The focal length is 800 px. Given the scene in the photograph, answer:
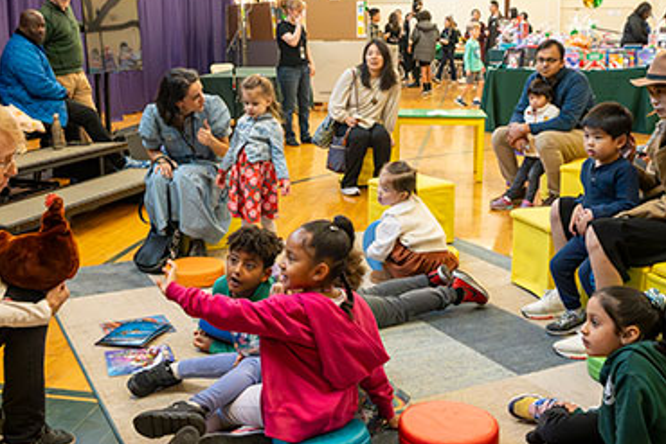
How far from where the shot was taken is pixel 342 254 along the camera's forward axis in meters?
2.44

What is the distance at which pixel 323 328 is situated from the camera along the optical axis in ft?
7.73

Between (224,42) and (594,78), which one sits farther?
(224,42)

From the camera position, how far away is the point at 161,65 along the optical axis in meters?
12.1

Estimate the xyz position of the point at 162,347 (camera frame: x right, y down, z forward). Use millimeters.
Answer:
(-699, 522, 3384)

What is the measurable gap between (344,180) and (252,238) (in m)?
3.58

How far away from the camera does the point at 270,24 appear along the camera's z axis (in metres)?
12.4

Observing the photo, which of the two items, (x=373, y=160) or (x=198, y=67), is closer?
(x=373, y=160)

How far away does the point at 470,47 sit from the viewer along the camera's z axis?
1554 cm

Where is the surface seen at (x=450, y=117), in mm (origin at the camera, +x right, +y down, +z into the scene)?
(1044, -924, 6966)

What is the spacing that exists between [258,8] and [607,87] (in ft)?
19.6

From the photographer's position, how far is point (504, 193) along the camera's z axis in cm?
621

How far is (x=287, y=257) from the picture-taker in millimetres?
2423

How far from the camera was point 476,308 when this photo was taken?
386 cm

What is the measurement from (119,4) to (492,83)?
4051mm

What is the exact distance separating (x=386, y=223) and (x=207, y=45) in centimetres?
1062

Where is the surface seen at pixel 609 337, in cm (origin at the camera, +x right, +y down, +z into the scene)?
(75, 31, 210)

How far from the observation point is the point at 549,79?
5.53 m

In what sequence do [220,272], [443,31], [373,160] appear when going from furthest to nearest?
[443,31] → [373,160] → [220,272]

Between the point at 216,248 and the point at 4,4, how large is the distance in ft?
16.1

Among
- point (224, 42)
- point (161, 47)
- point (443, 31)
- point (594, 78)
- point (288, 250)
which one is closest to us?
point (288, 250)

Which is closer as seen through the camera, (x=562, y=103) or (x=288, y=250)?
(x=288, y=250)

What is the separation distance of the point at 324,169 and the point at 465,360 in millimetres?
4473
